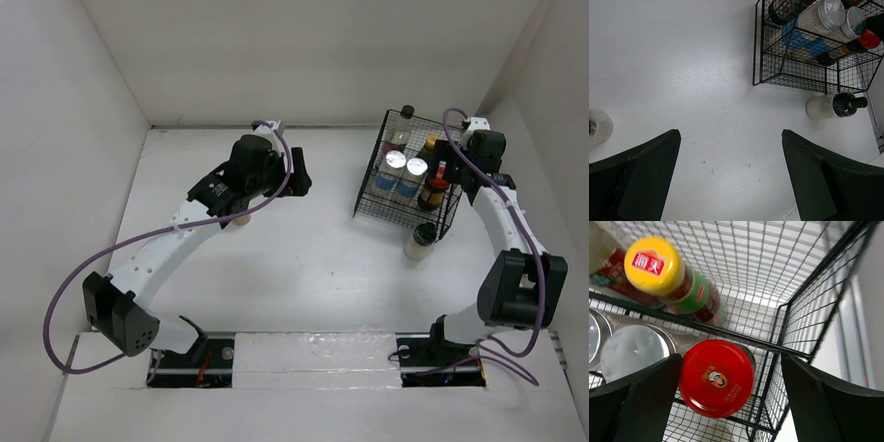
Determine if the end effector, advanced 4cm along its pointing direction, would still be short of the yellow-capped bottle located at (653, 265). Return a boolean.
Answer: false
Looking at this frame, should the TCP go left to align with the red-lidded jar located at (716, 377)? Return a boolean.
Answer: true
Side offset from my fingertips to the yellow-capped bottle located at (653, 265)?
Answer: 4.3cm left
